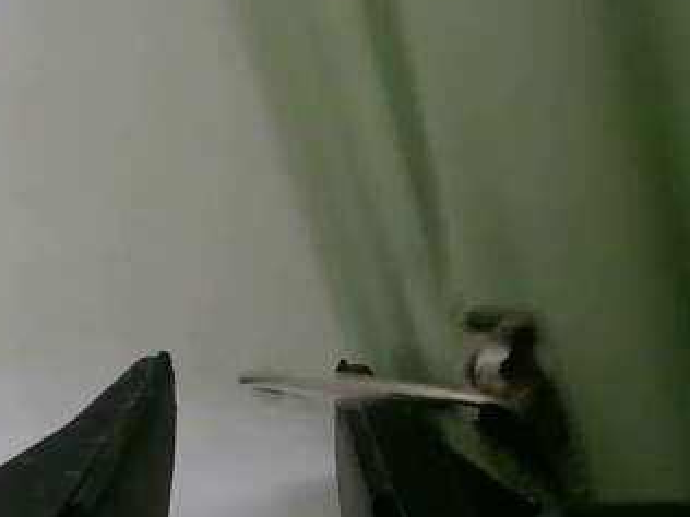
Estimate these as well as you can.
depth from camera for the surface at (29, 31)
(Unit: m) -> 0.184
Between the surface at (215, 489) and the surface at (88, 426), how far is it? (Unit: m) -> 0.106
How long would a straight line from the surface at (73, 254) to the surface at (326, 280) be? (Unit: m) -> 0.060
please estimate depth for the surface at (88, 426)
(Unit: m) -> 0.110
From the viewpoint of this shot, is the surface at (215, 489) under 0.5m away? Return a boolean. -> true
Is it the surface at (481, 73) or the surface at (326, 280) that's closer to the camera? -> surface at (481, 73)
